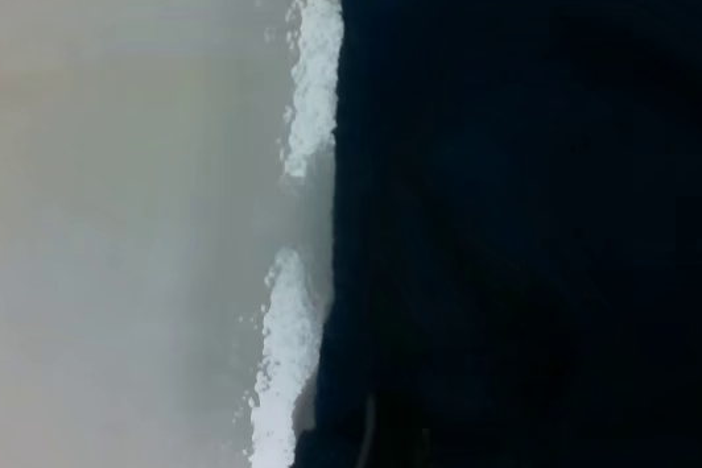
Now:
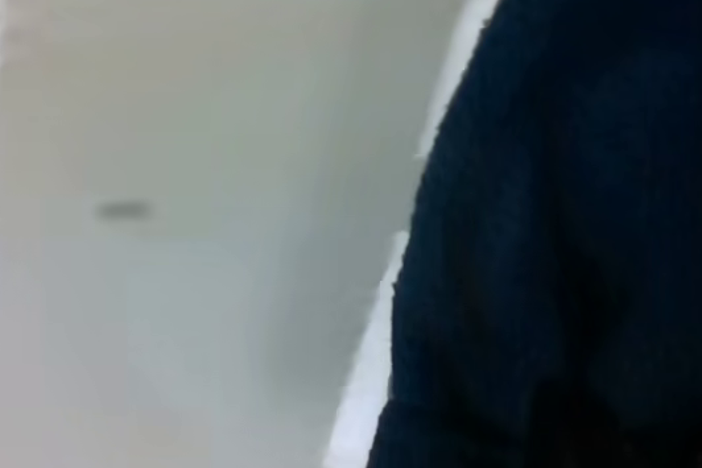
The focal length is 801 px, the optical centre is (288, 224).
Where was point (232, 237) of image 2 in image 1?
out of view
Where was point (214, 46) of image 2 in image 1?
out of view
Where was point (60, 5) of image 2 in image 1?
out of view
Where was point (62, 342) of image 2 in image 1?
out of view
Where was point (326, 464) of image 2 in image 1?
out of view
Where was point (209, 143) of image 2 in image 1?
out of view
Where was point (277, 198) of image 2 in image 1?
out of view
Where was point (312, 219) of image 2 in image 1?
out of view
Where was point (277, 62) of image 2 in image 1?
out of view
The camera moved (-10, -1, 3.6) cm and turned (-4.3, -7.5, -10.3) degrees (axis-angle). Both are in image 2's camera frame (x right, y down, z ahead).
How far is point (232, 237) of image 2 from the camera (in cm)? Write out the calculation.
Match in image 1: out of view, so can't triangulate
Estimated depth ≈ 13.8 cm
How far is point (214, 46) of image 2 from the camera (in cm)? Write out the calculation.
Match in image 1: out of view, so can't triangulate
Estimated depth ≈ 12.7 cm
